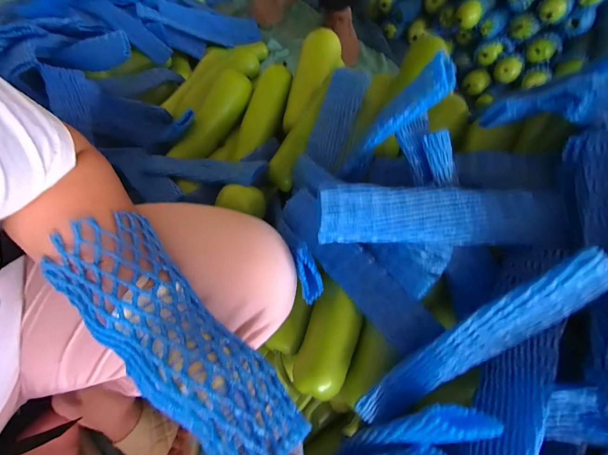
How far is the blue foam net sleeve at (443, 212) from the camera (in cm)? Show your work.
Endpoints: (321, 213), (564, 216)
True size ≈ 23.2 cm
Apparent size = √((564 − 321)² + (216 − 213)²) = 243 px
Focal length ≈ 290 px
Depth = focal length × true size ÷ apparent size = 290 × 23.2 ÷ 243 = 27.7 cm
